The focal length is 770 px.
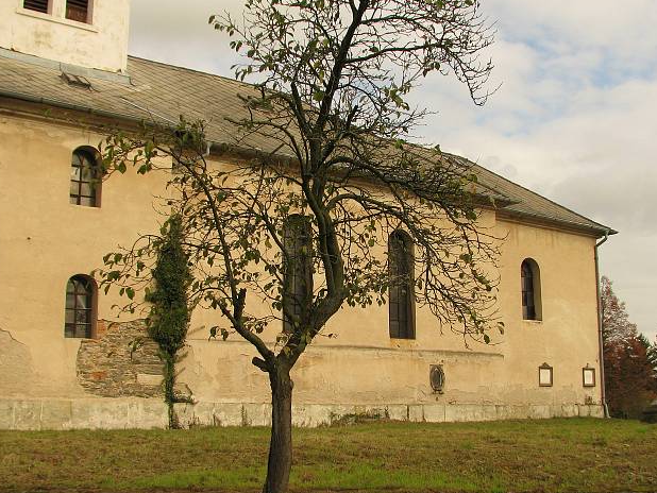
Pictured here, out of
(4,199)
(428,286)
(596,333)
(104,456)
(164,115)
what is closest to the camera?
(428,286)

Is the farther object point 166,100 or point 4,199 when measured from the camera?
point 166,100

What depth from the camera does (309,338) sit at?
21.5 ft

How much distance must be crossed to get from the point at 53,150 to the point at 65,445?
287 inches

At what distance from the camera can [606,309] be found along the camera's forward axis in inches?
2149

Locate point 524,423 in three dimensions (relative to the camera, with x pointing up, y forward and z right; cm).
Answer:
(-496, 2147, 550)

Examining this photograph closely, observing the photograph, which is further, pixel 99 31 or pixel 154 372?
pixel 99 31

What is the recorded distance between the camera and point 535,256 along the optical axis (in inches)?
1043

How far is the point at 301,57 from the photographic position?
690 centimetres

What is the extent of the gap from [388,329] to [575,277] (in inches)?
356

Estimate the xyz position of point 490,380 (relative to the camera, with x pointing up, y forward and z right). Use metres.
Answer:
(-4.18, 23.83, 5.03)

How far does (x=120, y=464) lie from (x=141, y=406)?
20.7 feet

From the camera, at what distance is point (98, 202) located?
59.1 ft

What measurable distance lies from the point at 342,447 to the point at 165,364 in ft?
20.9

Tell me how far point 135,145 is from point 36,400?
37.5ft

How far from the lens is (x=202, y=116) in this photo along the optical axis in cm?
2093

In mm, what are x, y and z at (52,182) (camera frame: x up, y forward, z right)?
(1417, 17371, -6083)

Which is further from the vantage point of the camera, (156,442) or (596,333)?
(596,333)

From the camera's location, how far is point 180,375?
1810 cm

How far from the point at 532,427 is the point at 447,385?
12.5ft

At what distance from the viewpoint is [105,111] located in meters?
17.9

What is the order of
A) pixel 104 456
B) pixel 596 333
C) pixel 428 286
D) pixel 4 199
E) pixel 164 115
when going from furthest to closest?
pixel 596 333
pixel 164 115
pixel 4 199
pixel 104 456
pixel 428 286

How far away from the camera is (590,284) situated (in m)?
27.9
